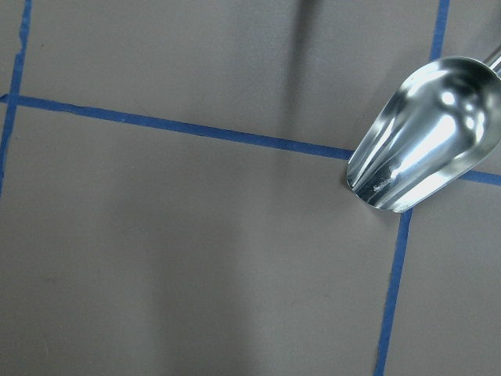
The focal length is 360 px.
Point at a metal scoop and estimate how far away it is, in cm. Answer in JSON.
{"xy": [437, 127], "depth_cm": 32.4}
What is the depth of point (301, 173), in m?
0.35
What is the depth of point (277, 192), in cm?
35.4
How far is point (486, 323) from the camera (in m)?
0.35
